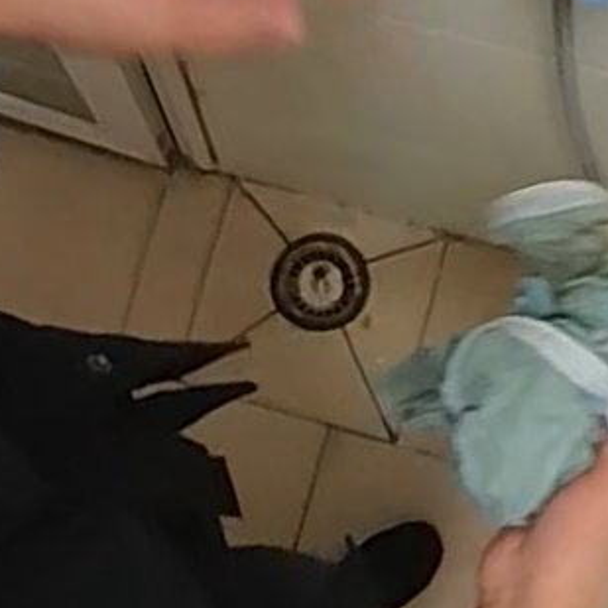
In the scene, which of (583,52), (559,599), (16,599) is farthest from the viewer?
(583,52)

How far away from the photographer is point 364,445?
1.488 meters

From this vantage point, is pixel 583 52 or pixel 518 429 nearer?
pixel 518 429

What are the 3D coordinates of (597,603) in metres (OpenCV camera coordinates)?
(0.123, 0.126, 0.470)

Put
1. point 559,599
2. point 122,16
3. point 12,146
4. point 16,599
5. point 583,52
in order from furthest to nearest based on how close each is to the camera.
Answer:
point 12,146
point 583,52
point 559,599
point 122,16
point 16,599

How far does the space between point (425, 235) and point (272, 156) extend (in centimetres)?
23.4

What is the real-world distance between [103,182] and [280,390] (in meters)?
0.372

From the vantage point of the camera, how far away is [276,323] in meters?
1.547

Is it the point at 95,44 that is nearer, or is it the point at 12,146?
the point at 95,44

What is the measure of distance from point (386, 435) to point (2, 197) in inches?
24.07

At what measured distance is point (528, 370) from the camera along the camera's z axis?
19.88 inches

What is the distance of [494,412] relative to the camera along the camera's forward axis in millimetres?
505

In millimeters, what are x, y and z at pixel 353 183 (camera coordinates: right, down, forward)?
(67, -163, 1508)

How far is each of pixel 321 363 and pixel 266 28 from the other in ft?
3.658

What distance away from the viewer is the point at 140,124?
1.440 meters

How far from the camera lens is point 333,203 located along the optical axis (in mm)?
1527

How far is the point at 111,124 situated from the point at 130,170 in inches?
3.81

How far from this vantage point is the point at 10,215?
1530mm

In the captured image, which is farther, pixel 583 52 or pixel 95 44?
pixel 583 52

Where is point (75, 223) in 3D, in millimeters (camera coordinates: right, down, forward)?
(-313, -111, 1536)

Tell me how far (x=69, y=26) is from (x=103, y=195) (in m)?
1.134

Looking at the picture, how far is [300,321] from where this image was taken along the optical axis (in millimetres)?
1544

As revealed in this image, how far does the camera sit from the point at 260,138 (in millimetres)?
1444
